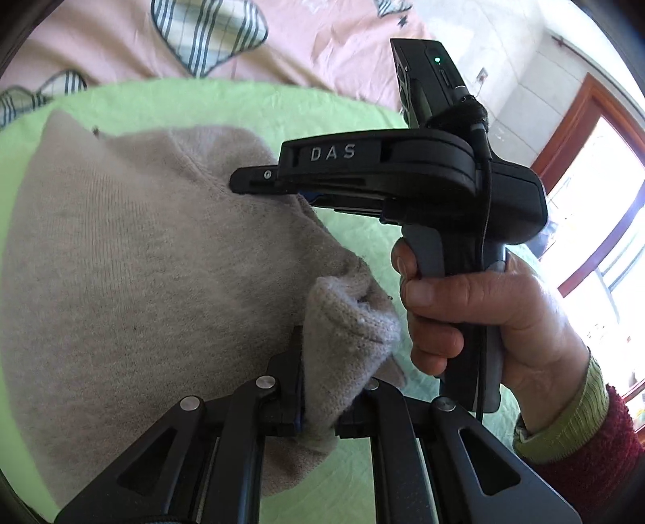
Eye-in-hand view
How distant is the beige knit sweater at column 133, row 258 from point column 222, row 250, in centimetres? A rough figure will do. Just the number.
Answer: 6
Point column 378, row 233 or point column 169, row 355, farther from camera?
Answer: point column 378, row 233
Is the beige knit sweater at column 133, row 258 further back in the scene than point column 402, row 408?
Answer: Yes
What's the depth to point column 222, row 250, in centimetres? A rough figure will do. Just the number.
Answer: 14
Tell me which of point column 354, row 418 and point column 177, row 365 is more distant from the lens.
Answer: point column 177, row 365
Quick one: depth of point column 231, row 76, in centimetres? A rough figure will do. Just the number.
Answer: 30
